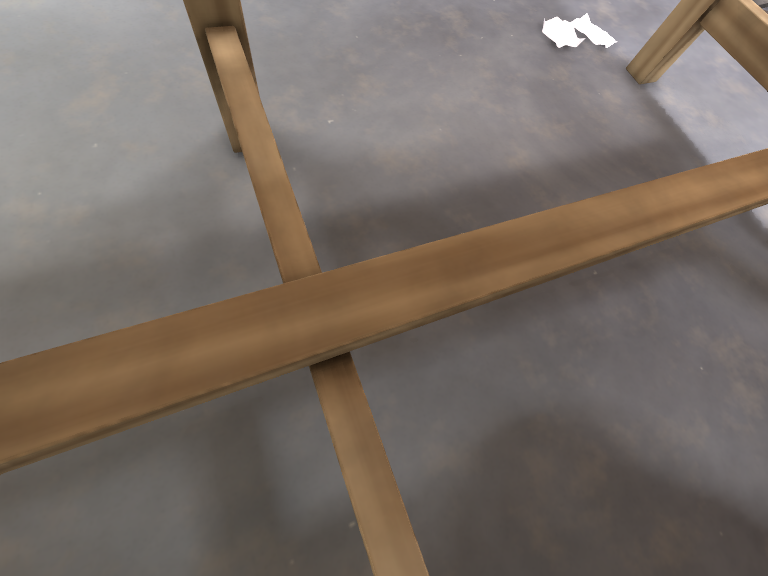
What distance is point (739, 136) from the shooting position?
37.42 inches

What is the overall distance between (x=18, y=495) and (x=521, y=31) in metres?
1.424

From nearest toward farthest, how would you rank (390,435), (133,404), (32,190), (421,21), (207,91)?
(133,404), (390,435), (32,190), (207,91), (421,21)

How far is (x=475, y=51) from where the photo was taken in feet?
3.006

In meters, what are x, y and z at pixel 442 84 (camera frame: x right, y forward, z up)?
(0.144, 0.844, 0.502)

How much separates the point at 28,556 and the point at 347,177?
0.702m

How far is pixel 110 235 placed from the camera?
57.0cm

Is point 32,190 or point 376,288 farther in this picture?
point 32,190

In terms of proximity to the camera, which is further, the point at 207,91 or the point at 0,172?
the point at 207,91

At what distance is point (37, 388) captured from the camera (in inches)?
9.51

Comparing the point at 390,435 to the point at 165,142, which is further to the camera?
the point at 165,142

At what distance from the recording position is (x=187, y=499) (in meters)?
0.449

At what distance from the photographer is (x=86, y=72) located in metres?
0.692

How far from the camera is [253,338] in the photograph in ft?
0.910

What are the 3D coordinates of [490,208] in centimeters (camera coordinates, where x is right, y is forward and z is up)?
(22.3, 71.6, 16.6)

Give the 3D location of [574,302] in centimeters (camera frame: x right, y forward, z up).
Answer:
(36.6, 65.8, -2.8)

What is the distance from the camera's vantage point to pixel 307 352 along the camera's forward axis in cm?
28.0

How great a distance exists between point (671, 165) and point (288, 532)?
113.1cm

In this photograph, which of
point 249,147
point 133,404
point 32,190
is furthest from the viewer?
point 32,190

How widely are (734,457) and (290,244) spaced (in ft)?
2.650

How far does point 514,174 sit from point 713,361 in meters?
0.531

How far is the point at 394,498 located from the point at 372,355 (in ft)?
0.931

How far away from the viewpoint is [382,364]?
1.824ft
